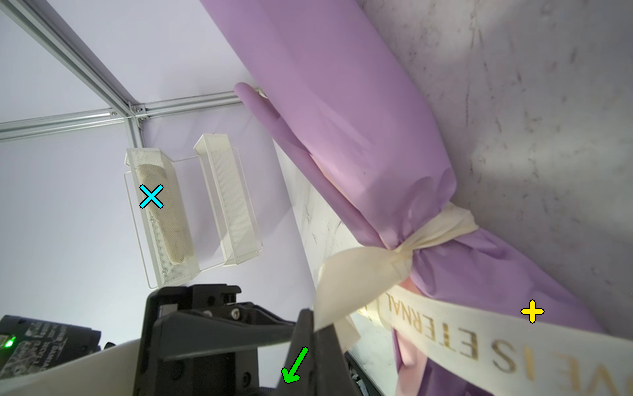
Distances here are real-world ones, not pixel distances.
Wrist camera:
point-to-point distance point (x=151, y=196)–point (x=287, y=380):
60.2 centimetres
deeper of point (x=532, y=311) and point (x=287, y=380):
Point (x=532, y=311)
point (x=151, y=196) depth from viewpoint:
52.9 centimetres
